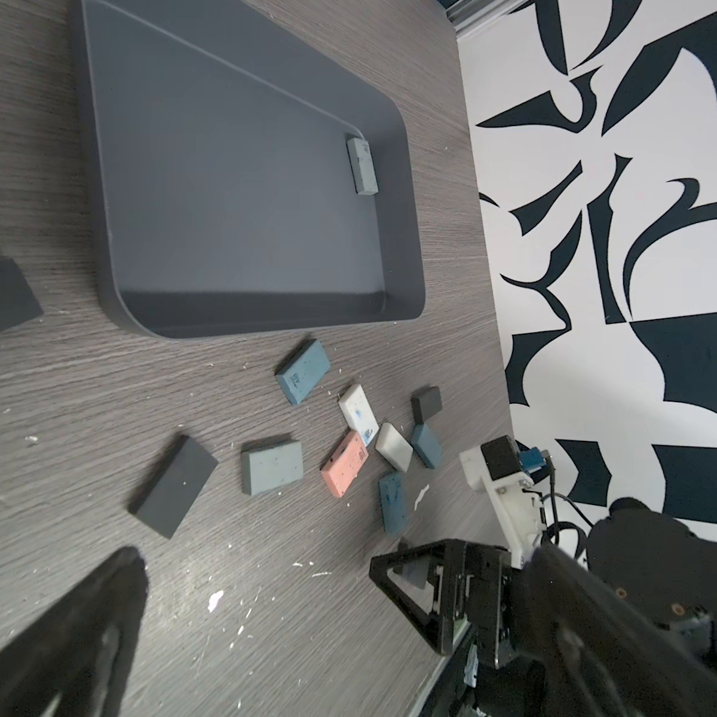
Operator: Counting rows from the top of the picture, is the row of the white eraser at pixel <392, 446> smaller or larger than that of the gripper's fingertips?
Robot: smaller
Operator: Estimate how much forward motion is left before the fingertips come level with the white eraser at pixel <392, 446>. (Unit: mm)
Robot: 230
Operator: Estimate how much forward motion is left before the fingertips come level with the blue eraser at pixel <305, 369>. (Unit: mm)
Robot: 193
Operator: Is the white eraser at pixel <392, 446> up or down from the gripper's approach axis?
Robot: down
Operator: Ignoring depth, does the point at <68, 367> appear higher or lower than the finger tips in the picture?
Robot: higher
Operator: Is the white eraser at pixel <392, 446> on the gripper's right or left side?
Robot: right
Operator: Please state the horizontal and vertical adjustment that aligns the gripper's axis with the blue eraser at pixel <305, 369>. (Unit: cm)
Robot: 1.8 left, then 6.0 down
